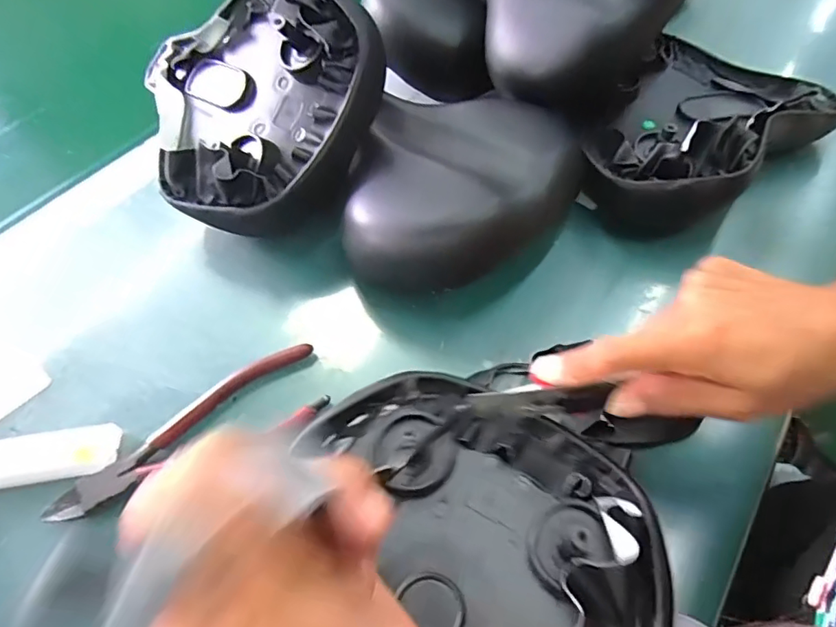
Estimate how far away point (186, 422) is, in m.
0.31
